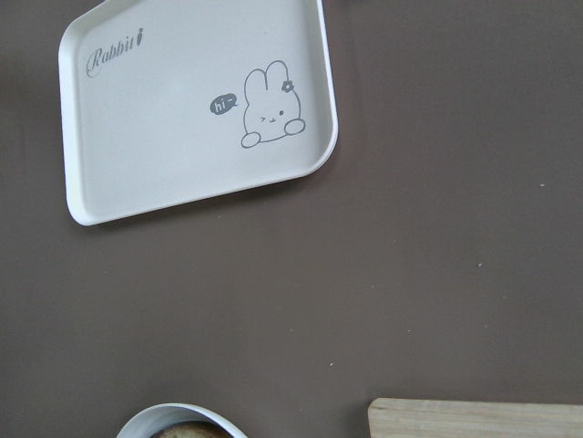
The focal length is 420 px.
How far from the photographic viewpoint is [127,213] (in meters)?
0.40

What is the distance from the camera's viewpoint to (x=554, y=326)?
0.804ft

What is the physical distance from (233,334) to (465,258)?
194 mm

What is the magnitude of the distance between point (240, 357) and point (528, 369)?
210mm

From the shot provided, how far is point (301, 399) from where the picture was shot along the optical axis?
0.32 m

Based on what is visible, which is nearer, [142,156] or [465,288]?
[465,288]

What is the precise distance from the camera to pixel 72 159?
0.45 meters

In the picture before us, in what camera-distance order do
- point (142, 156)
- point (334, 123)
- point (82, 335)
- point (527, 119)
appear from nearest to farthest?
point (527, 119), point (334, 123), point (142, 156), point (82, 335)

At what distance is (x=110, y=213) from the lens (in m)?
0.43

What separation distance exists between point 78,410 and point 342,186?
371 mm

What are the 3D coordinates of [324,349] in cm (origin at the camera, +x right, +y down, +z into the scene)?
(2.4, 9.8, 31.3)

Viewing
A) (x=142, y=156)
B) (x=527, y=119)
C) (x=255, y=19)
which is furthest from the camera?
(x=142, y=156)

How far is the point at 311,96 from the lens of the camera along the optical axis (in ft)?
1.06

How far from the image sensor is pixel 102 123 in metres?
0.44

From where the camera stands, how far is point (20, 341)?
19.62 inches

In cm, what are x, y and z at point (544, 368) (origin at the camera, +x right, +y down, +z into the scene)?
(14.8, 8.8, 24.6)

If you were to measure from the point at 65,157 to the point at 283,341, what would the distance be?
1.016 feet

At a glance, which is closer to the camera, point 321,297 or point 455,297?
point 455,297

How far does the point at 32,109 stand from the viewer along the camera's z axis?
501 mm

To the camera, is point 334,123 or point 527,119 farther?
point 334,123

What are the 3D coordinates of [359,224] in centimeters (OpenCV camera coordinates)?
(4.8, 0.5, 30.3)

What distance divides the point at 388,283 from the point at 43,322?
40.3 cm

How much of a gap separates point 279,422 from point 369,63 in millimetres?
280
